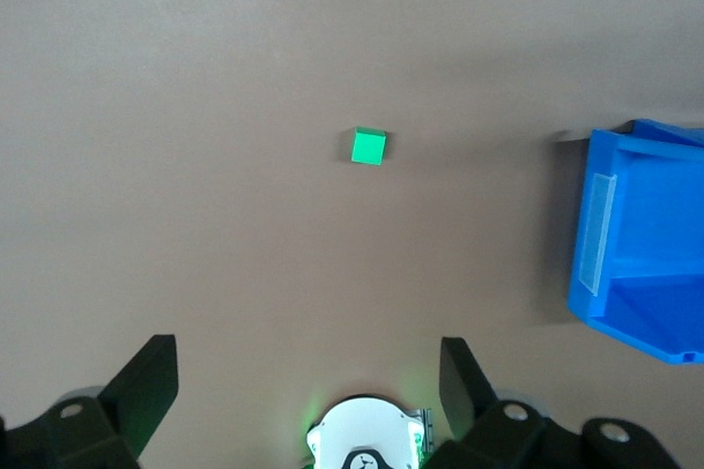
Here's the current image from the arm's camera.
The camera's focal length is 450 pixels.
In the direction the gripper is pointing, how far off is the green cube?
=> About 14.7 in along the axis.
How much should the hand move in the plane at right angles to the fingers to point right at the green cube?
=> 1.8 in to the right and 3.6 in up in the gripper's own frame.
